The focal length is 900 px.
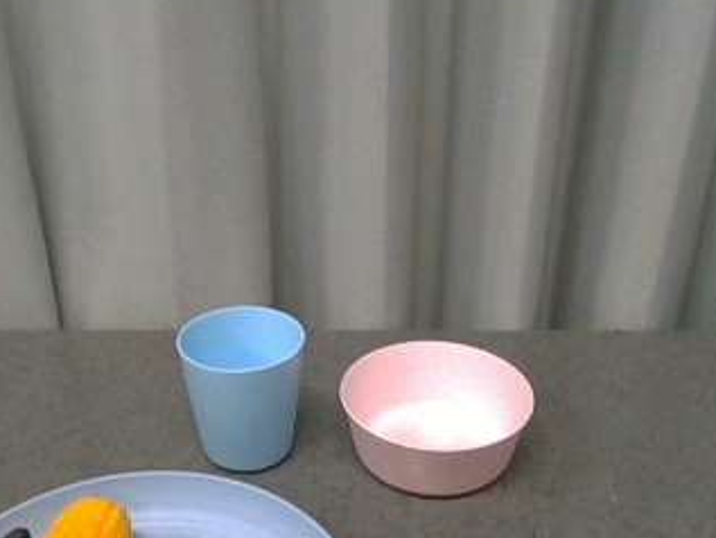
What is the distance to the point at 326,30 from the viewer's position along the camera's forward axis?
626 millimetres

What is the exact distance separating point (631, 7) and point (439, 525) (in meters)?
0.38

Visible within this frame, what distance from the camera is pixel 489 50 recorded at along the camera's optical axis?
649mm

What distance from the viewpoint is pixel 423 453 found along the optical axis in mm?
502

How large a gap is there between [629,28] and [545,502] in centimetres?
33.7

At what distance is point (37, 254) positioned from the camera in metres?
0.68

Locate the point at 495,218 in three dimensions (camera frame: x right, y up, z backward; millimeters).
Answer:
(104, 37, -695)

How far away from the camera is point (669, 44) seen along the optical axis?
0.64 metres

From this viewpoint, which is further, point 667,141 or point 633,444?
point 667,141

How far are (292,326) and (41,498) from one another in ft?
0.58

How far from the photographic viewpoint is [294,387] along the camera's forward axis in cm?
53.7

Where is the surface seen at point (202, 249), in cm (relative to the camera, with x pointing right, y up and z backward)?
(-11.7, 1.4, -67.1)

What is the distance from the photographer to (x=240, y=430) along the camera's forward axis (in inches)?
20.78

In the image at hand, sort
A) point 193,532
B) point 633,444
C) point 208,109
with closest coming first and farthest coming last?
point 193,532
point 633,444
point 208,109

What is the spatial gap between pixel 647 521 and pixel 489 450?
0.334 ft

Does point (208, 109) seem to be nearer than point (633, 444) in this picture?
No

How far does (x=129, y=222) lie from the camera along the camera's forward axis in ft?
2.20

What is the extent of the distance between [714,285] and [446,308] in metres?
0.22

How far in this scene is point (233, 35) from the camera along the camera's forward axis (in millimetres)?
615

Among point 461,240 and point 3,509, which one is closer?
point 3,509

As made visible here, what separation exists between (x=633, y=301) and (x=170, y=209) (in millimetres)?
367

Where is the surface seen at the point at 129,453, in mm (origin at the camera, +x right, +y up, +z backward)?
(-146, -118, -563)

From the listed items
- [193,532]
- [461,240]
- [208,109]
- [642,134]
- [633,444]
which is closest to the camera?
[193,532]
